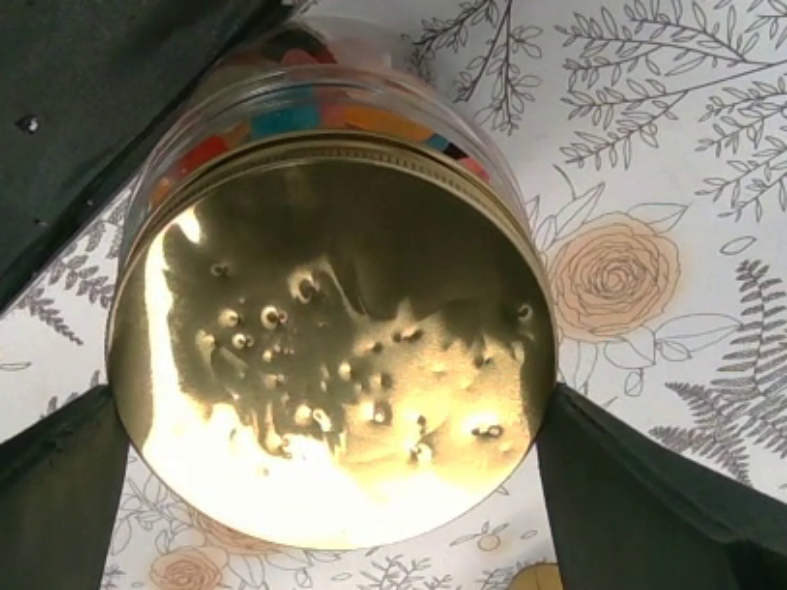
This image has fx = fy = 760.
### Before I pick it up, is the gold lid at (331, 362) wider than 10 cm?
no

